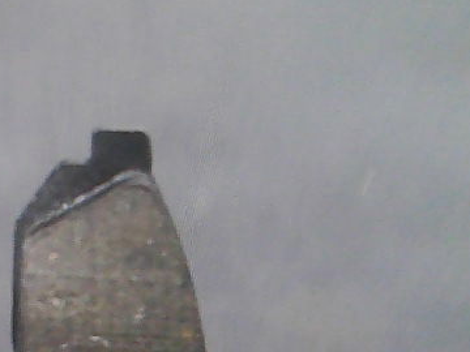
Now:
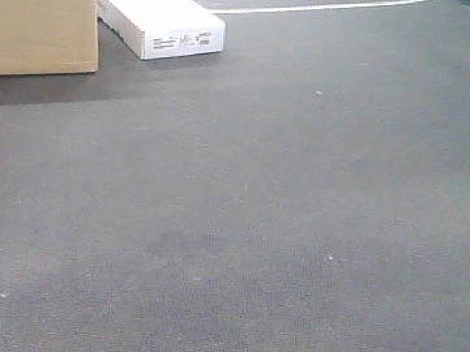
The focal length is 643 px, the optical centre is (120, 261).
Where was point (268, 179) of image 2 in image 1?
[304, 49]
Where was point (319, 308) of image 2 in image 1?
[345, 259]
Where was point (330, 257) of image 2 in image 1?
[367, 182]
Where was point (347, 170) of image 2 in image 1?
[403, 44]
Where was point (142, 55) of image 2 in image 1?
out of view
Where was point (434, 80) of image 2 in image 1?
out of view
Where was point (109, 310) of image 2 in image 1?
hidden
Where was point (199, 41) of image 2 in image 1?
out of view
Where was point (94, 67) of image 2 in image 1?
out of view
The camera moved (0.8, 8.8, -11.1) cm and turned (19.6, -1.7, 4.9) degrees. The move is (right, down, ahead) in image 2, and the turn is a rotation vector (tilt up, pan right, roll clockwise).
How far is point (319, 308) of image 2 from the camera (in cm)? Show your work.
Same point in image 1: (345, 259)
Lens distortion: small
With the camera's turn undone = (345, 259) rotated by (-19.6, 1.7, -4.9) degrees = (389, 467)
Shift in y = 467 - 308 = 159 px
Pixels from centre = 467 - 261 = 206 px
Depth = (focal length * move down - pixels from centre * move ahead) / shift = (643 * 8.8 - 206 * (-11.1)) / 159 = (5658.4 - (-2286.6)) / 159 = 7945 / 159 = 50.0 cm
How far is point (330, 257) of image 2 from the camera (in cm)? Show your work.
Same point in image 1: (367, 182)
Lens distortion: small
With the camera's turn undone = (367, 182) rotated by (-19.6, 1.7, -4.9) degrees = (394, 382)
Shift in y = 382 - 257 = 125 px
Pixels from centre = 382 - 261 = 121 px
Depth = (focal length * move down - pixels from centre * move ahead) / shift = (643 * 8.8 - 121 * (-11.1)) / 125 = (5658.4 - (-1343.1)) / 125 = 7001.5 / 125 = 56.0 cm
